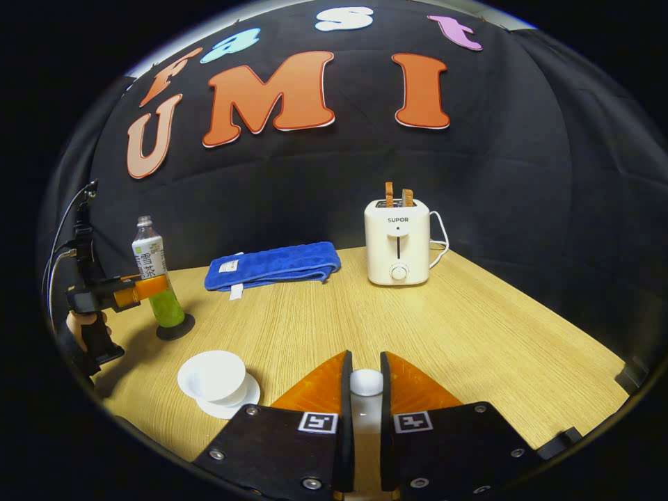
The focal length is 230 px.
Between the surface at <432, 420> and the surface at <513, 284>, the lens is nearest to the surface at <432, 420>.
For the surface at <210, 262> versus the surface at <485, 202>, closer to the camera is the surface at <485, 202>.
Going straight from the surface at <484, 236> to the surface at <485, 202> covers 0.128 meters.
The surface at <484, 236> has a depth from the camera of 0.616 meters.
